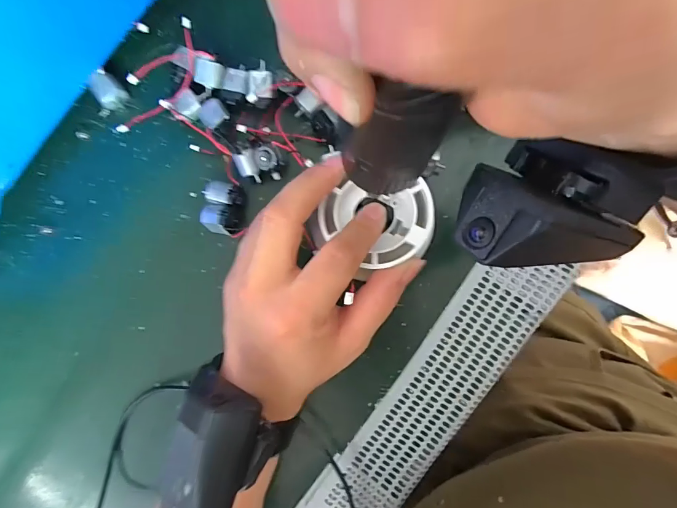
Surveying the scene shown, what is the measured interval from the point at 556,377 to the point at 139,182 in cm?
35.8

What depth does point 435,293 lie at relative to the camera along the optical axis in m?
0.272

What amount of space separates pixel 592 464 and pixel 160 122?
0.320 meters

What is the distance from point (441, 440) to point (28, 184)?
339 millimetres

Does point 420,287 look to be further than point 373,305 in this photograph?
Yes

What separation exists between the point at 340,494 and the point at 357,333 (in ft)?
0.477

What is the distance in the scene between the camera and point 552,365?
0.342 metres

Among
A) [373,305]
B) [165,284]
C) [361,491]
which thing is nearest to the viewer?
[373,305]

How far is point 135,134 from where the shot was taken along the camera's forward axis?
0.924ft

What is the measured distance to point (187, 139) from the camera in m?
0.278

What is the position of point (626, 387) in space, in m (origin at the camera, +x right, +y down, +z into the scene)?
(0.226, 0.106, 0.332)

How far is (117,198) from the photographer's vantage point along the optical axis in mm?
285

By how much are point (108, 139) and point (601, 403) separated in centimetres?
41.7

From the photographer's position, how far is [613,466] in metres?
0.176

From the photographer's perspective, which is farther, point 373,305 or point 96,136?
point 96,136

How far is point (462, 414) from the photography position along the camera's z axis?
266 millimetres

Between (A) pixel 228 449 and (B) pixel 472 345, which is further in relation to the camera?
(B) pixel 472 345

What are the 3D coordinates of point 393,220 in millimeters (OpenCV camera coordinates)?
(27, -17, 203)

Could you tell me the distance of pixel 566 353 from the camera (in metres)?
0.351

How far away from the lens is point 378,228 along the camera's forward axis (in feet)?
0.616

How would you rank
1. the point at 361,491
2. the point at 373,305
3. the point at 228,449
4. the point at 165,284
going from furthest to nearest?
the point at 165,284 > the point at 361,491 > the point at 373,305 > the point at 228,449

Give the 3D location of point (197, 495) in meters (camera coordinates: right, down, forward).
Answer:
(-0.060, 0.103, 0.164)
